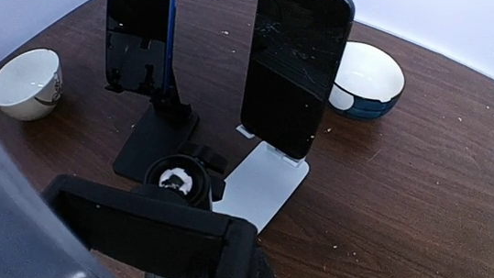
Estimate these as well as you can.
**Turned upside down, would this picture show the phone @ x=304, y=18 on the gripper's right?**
No

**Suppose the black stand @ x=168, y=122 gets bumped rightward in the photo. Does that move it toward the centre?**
Yes

